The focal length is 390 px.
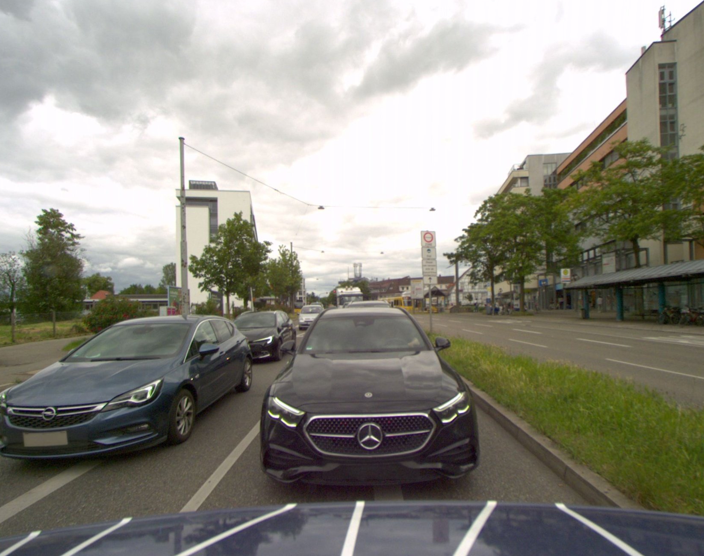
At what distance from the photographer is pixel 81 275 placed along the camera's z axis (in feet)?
166

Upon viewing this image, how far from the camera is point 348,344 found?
6.23 meters

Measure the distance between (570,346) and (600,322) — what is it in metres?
14.9

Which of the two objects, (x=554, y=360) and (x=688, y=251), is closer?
(x=554, y=360)

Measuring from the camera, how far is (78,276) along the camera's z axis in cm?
5448

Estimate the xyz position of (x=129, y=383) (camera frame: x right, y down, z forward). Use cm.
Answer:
(-239, 114, 417)

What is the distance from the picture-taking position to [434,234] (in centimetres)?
1455

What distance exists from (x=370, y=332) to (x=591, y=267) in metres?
50.6

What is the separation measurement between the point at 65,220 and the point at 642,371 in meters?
66.0

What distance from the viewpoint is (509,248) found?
39458 millimetres

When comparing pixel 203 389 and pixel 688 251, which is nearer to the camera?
pixel 203 389

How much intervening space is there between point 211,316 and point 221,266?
17.9 ft

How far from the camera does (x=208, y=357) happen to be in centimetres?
517

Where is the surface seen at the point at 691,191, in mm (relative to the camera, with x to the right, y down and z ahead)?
(18306, -4620, 20941)

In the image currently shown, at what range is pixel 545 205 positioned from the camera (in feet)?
119

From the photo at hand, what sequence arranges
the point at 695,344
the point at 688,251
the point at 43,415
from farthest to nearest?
the point at 688,251
the point at 695,344
the point at 43,415

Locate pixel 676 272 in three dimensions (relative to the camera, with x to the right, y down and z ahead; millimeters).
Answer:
(17621, -283, 20756)

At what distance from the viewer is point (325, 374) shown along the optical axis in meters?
4.04

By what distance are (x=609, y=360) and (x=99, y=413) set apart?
12150 millimetres

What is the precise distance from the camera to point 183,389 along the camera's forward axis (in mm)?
4489

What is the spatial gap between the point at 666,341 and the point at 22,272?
6261 centimetres

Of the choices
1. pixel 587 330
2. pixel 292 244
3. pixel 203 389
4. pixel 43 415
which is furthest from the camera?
pixel 292 244
